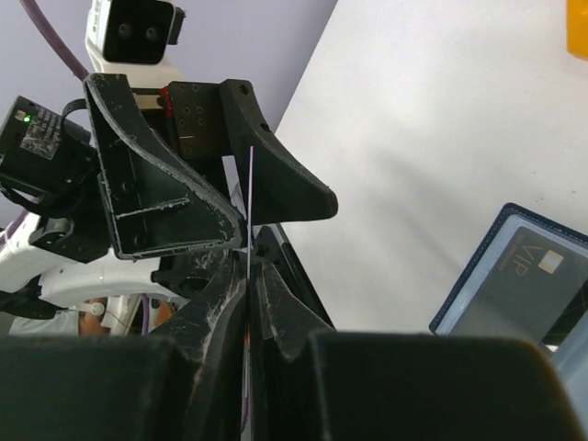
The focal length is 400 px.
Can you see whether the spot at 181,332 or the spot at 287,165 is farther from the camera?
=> The spot at 287,165.
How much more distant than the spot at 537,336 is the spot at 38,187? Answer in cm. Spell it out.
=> Three centimetres.
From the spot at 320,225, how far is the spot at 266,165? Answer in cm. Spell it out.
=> Twenty-four centimetres.
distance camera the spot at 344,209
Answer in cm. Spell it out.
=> Forty-four centimetres.
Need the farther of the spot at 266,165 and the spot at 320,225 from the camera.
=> The spot at 320,225.
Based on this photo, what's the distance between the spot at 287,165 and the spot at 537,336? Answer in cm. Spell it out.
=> Seventeen centimetres.
